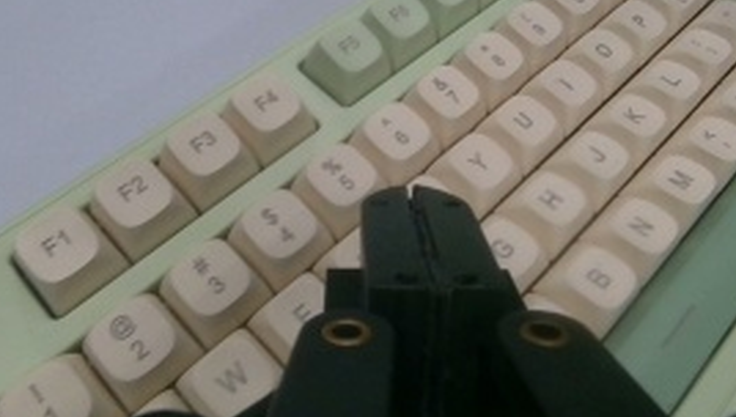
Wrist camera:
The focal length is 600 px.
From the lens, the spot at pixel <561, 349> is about 6.8 cm away.
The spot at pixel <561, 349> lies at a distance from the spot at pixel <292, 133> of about 9.6 cm.
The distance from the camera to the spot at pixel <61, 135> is 18.5 cm.
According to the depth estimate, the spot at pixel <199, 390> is 11.3 cm from the camera.
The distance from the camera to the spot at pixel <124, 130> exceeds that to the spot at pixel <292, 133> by 3.9 cm.
